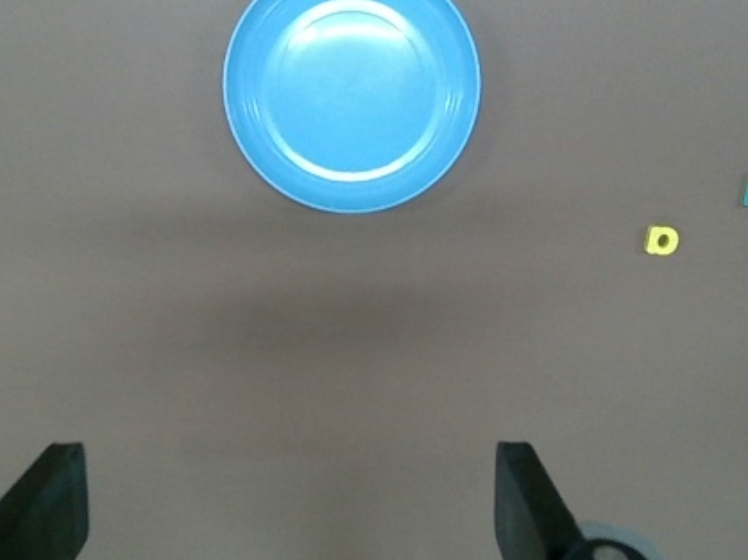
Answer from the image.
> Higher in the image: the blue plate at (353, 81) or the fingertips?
The blue plate at (353, 81)
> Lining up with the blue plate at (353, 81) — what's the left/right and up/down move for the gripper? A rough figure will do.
Right 1 inch, up 5 inches
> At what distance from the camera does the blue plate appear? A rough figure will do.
22 inches
